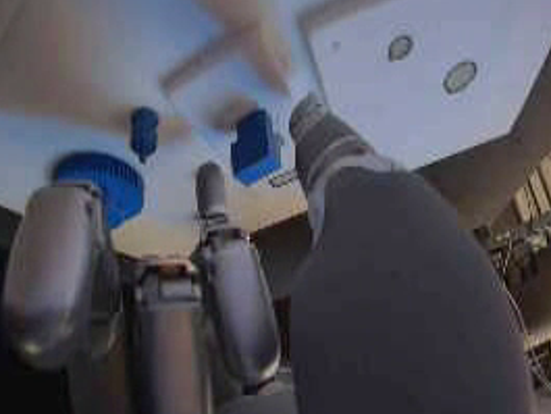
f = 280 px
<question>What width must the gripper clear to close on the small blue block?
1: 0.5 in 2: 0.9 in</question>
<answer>2: 0.9 in</answer>
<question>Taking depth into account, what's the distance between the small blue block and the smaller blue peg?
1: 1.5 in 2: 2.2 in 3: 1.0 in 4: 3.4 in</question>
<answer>2: 2.2 in</answer>
